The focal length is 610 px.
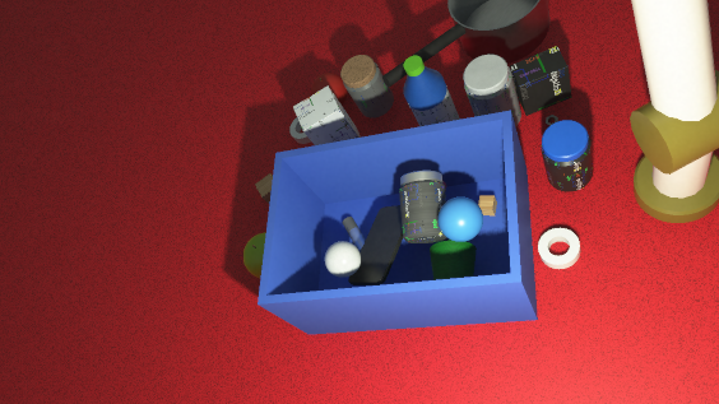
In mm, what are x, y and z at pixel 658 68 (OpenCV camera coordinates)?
(335, -149, 684)

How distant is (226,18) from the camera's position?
149.0 cm

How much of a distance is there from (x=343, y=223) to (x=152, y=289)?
0.423 metres

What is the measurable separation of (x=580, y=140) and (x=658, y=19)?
0.257 metres

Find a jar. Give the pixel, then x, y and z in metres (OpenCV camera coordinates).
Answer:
[421,205], at (0.092, 0.007, 0.900)

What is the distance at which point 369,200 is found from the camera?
3.595ft

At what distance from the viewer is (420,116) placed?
1.022 m

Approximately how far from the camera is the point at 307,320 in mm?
946

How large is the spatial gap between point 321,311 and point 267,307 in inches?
3.21

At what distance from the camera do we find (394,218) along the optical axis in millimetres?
980

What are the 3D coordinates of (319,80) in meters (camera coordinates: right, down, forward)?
(-0.077, -0.231, 1.188)

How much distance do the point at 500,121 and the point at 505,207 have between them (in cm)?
17.2

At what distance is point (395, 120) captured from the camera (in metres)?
1.159

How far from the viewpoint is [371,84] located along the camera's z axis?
1101mm

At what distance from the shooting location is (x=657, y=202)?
2.847ft

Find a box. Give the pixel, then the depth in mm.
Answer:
(325, 119), 1058 mm
